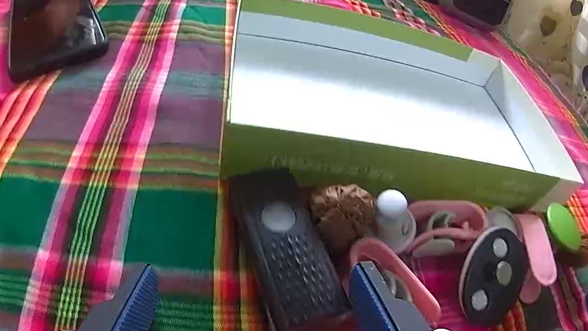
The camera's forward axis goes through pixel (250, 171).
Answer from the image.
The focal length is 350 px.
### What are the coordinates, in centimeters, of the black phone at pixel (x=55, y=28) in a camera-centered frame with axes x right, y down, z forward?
-14.8, -11.2, 21.6

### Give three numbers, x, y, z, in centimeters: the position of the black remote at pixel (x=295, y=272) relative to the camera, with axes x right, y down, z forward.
1.4, 3.2, 11.4

